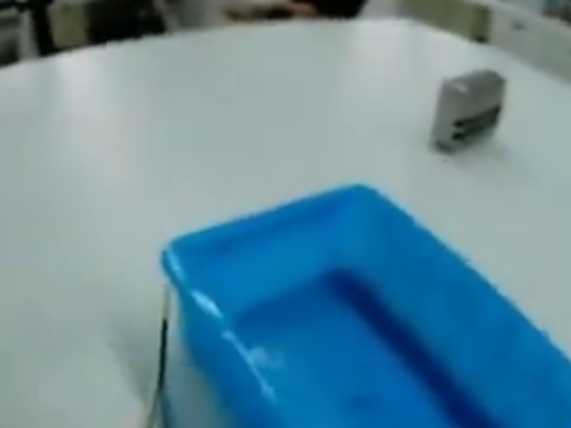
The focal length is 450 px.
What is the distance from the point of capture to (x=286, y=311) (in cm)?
23.1

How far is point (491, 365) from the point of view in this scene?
0.609 feet

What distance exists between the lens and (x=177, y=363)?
19.8 centimetres

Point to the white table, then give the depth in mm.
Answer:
[15,218], 271 mm

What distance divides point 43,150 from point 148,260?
18.7 cm

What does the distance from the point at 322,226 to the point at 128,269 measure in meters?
0.112

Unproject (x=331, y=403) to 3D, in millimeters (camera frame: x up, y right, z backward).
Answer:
(-83, 24, -189)

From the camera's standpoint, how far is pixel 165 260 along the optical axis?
18.0 centimetres

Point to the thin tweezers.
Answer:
(160, 365)

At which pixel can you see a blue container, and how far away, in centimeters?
[376, 365], 21.0 centimeters

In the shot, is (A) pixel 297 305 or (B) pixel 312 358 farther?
(A) pixel 297 305

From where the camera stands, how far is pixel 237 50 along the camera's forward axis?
0.667 meters

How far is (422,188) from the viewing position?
364mm

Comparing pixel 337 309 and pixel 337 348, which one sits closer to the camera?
pixel 337 348

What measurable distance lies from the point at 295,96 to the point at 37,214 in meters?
0.321

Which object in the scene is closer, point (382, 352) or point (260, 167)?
point (382, 352)

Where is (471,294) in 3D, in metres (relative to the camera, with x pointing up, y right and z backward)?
(-0.035, 0.088, -0.194)

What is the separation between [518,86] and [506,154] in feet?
1.181

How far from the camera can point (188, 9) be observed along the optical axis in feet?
6.858

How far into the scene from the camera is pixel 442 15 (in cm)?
294.7
